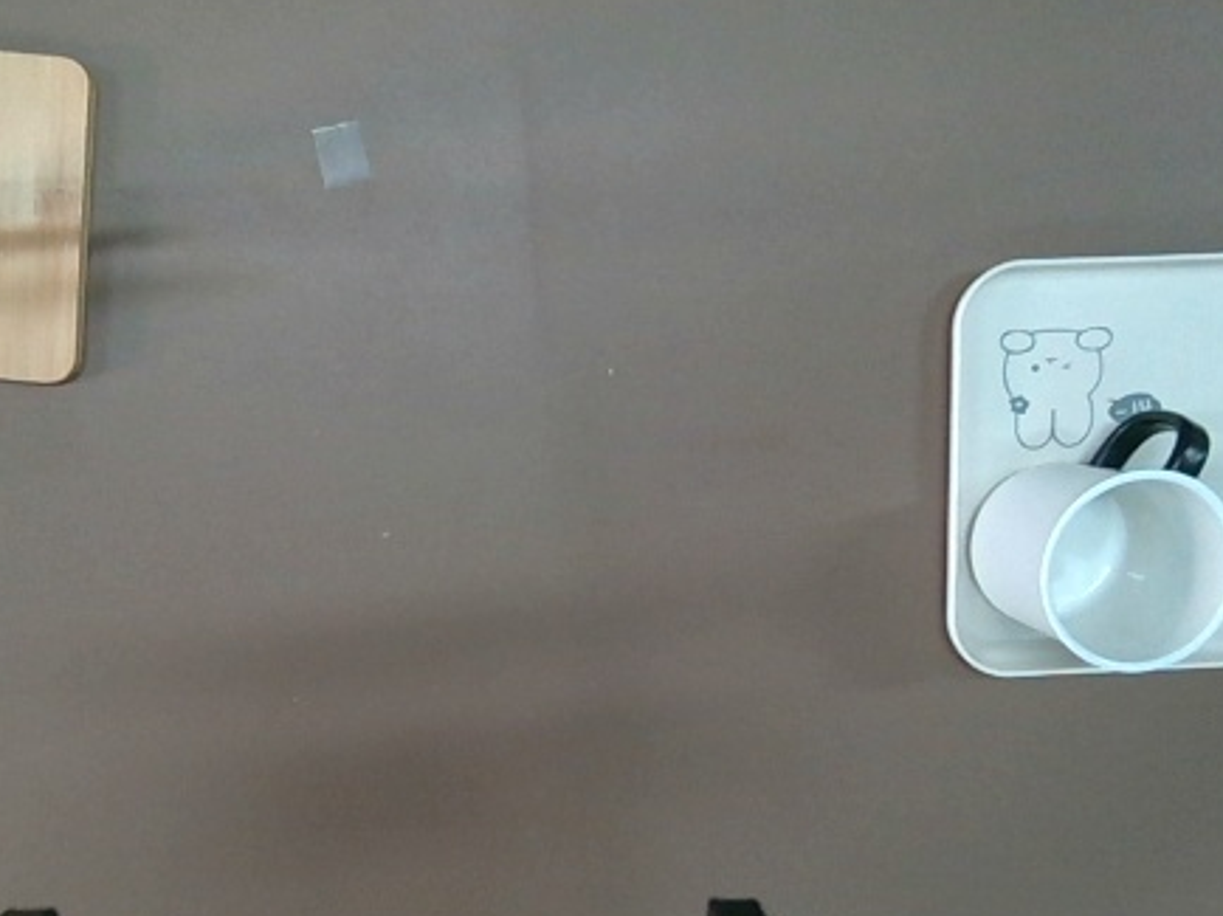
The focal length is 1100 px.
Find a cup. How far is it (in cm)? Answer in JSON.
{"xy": [1106, 553], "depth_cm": 58.3}
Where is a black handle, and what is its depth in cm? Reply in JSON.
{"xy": [1187, 460], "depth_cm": 52.5}
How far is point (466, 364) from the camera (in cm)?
56.2
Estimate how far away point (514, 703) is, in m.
0.59
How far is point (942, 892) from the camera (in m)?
0.61
